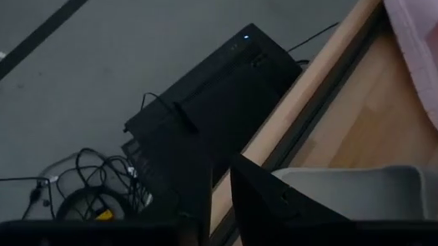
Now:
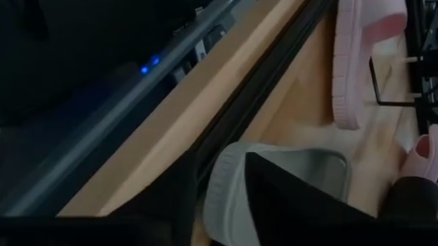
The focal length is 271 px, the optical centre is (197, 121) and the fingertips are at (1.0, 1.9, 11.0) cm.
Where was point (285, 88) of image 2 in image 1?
[352, 118]
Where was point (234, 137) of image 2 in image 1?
[277, 165]
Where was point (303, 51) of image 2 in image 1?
[363, 81]
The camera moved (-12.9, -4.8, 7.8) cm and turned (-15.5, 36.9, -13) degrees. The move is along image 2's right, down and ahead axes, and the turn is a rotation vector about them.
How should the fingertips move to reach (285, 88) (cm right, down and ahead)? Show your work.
In image 1: (352, 118)
Lens distortion: small
Corrected for the turn = (352, 118) rotated by (15.5, -36.9, 13) degrees = (170, 59)
Shift in x = 170 - 285 = -115 px
Pixels from centre = 170 - 197 = -27 px
Depth = (focal length · move right - pixels from centre · move ahead) / shift = (271 · (-12.9) - (-27) · 7.8) / (-115) = (-3495.9 - (-210.6)) / (-115) = -3285.3 / (-115) = 28.6 cm
Right of the camera = (x - centre x) · depth / focal length = (285 - 197) · 28.6 / 271 = 9.3 cm
Down from the camera = (y - centre y) · depth / focal length = (88 - 121) · 28.6 / 271 = -3.5 cm
Offset = (right, down, depth) - fingertips = (9.3, -3.5, 28.6) - (1.0, 1.9, 11.0) = (8.3, -5.4, 17.6) cm
Would the fingertips close on that exact spot? no
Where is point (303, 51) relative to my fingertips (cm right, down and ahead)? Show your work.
In image 1: (363, 81)
Lens distortion: small
Corrected for the turn = (363, 81) rotated by (15.5, -36.9, 13) degrees = (187, 29)
Shift in x = 187 - 303 = -116 px
Pixels from centre = 187 - 197 = -10 px
Depth = (focal length · move right - pixels from centre · move ahead) / shift = (271 · (-12.9) - (-10) · 7.8) / (-116) = (-3495.9 - (-78)) / (-116) = -3417.9 / (-116) = 29.5 cm
Right of the camera = (x - centre x) · depth / focal length = (303 - 197) · 29.5 / 271 = 11.5 cm
Down from the camera = (y - centre y) · depth / focal length = (51 - 121) · 29.5 / 271 = -7.6 cm
Offset = (right, down, depth) - fingertips = (11.5, -7.6, 29.5) - (1.0, 1.9, 11.0) = (10.5, -9.5, 18.5) cm
Would the fingertips close on that exact spot? no
